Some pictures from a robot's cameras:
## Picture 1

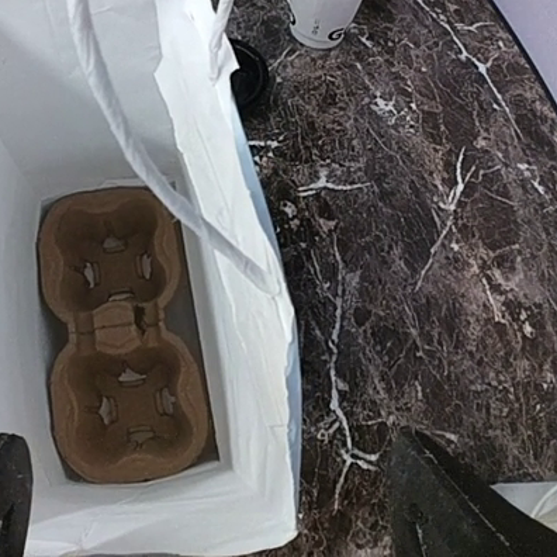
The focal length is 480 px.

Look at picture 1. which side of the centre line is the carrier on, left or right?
left

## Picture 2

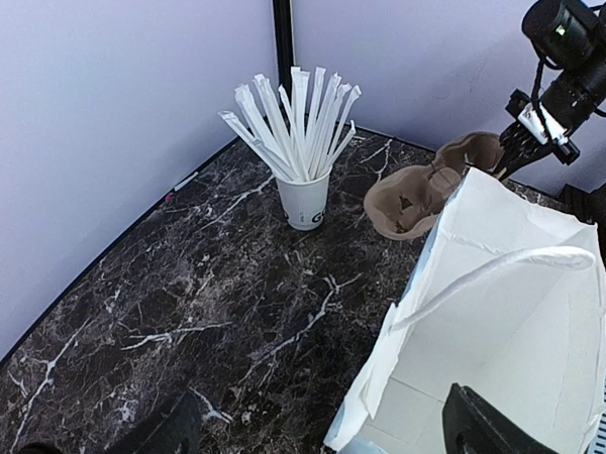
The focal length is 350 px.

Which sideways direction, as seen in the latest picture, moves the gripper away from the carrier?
left

